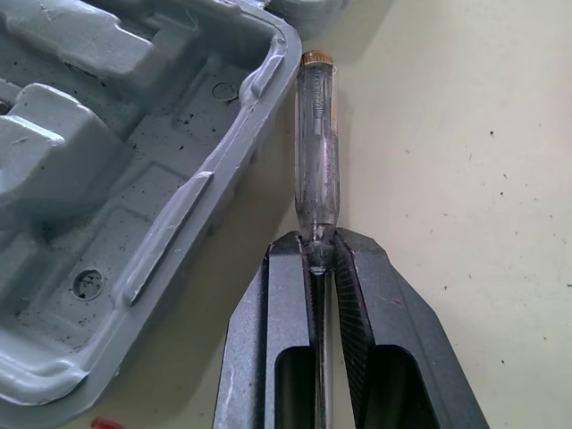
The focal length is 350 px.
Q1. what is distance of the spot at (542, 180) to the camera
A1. 11.9 cm

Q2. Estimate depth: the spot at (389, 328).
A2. 6.1 cm

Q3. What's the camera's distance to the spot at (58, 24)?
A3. 9.4 cm

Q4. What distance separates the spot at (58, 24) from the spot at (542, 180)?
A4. 15.7 cm

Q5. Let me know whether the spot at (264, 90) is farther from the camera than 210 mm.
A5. no

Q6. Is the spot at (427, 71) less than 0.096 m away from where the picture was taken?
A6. no

